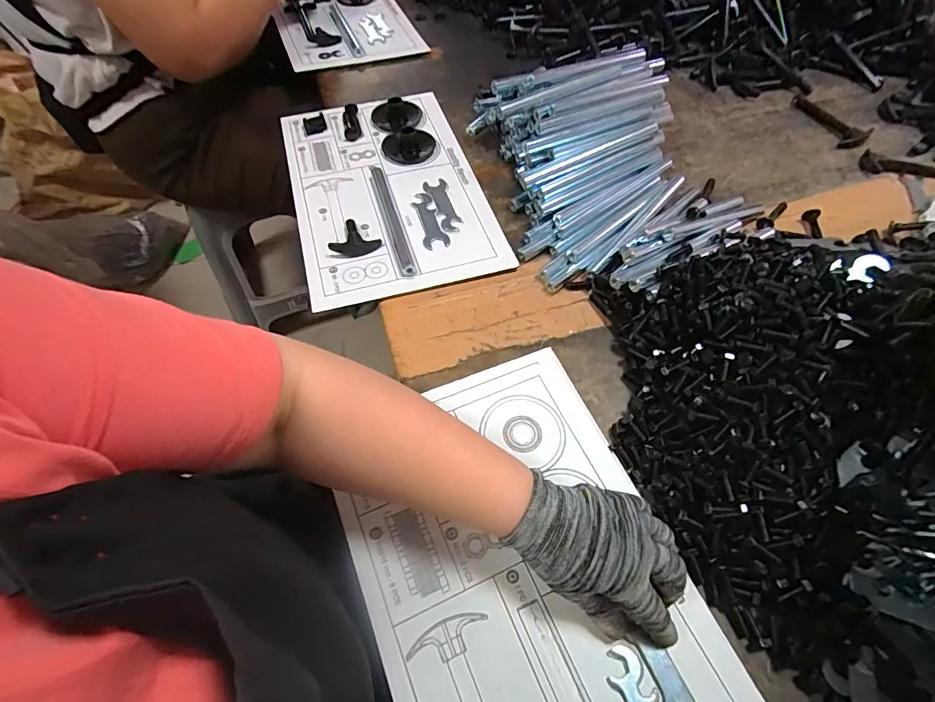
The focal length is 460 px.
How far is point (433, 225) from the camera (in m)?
0.536
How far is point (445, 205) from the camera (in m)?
0.550
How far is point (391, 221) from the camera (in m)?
0.531
